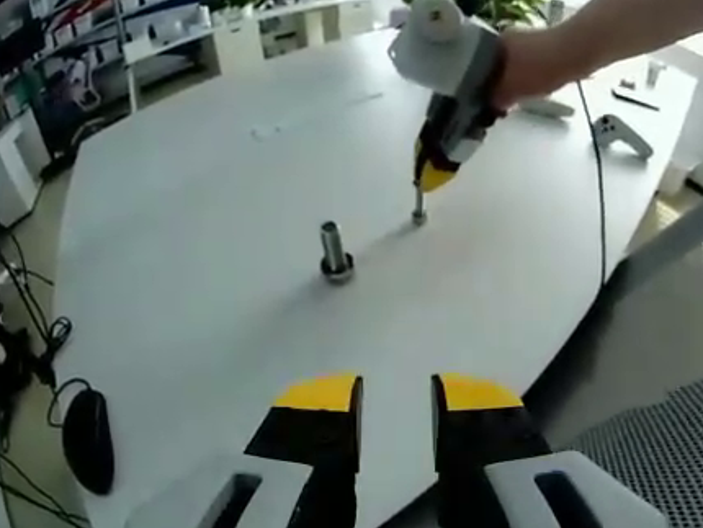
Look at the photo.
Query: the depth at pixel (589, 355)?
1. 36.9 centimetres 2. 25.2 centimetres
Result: 2
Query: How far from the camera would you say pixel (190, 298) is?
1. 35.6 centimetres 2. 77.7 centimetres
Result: 1
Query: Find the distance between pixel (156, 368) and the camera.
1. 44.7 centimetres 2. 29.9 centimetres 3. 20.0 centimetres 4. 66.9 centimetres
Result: 2
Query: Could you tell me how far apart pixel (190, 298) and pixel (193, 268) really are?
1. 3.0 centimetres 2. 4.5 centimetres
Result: 2
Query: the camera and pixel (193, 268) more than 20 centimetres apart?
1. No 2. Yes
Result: 2
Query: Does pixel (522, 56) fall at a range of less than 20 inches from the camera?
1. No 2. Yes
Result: 2
